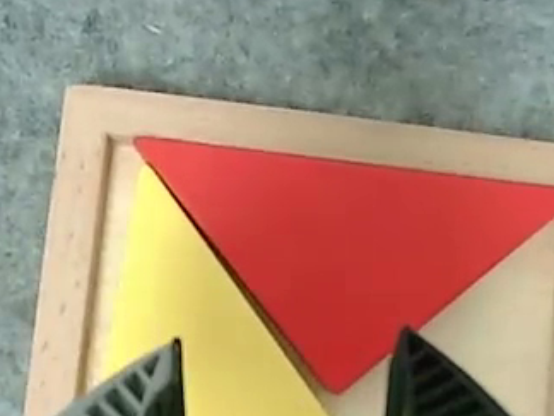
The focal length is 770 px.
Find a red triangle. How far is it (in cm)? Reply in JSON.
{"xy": [353, 252], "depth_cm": 16.4}
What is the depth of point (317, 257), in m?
0.163
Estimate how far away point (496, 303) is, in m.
0.172
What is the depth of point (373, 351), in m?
0.162
